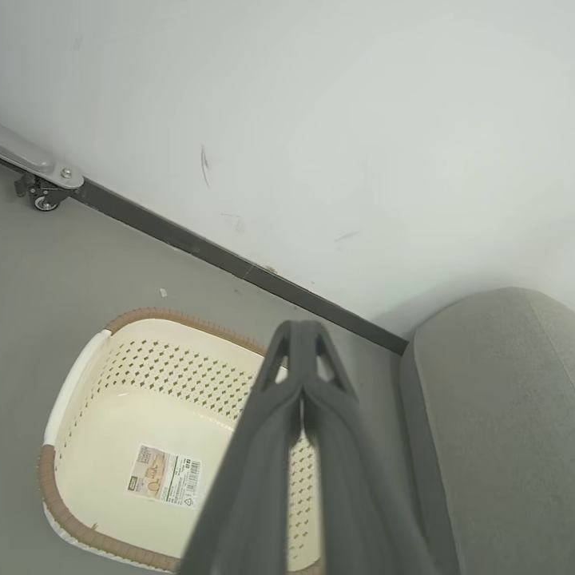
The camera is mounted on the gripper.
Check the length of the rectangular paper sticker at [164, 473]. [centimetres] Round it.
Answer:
close to 8 cm
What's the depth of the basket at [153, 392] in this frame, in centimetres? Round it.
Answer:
The basket at [153, 392] sits about 48 cm away.
